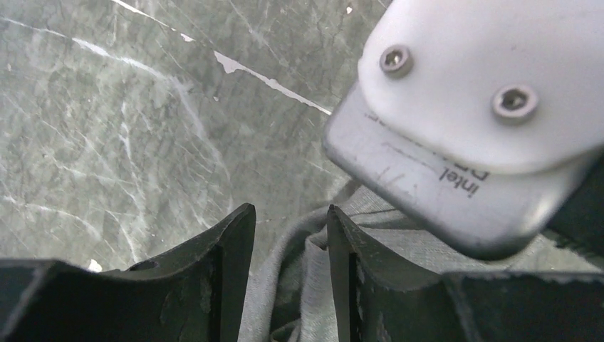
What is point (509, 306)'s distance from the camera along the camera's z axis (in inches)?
1.23

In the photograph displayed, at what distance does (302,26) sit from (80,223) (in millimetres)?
216

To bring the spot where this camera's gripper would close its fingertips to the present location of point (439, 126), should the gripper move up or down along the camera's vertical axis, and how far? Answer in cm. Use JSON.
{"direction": "up", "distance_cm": 2.6}

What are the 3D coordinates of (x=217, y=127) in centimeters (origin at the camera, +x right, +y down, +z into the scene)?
(-5.9, -3.2, 21.7)

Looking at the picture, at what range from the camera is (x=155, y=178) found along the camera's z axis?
0.724ft

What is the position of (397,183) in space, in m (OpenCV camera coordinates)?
(0.019, 0.002, 0.062)

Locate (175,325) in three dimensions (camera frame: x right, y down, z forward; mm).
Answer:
(-24, 30, 59)

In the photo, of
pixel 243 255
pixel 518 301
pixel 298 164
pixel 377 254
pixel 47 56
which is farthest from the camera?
pixel 47 56

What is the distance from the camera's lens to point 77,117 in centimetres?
22.9

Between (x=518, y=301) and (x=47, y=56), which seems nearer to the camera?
(x=518, y=301)

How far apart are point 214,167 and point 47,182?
5.19 inches

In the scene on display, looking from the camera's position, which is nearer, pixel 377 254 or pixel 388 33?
pixel 388 33

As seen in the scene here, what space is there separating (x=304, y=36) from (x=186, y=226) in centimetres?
15.7

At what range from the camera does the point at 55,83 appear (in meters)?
0.231

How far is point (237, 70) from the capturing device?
217 mm

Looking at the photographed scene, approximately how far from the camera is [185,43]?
222mm

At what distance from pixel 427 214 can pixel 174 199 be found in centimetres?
19.7

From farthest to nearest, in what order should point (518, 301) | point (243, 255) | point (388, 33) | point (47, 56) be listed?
point (47, 56) → point (243, 255) → point (388, 33) → point (518, 301)

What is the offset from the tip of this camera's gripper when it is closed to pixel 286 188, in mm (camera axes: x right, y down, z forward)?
(-4, -7, 62)

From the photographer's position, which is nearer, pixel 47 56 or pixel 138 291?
pixel 138 291

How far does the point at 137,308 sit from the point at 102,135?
0.221 metres

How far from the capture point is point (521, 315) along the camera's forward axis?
0.101 ft

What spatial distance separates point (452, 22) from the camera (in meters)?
0.052

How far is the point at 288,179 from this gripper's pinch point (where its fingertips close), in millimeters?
63

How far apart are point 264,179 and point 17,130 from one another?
7.76 inches

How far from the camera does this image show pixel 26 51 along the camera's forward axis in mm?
235

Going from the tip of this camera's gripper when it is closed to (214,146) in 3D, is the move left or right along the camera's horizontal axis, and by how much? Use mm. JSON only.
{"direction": "left", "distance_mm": 56}
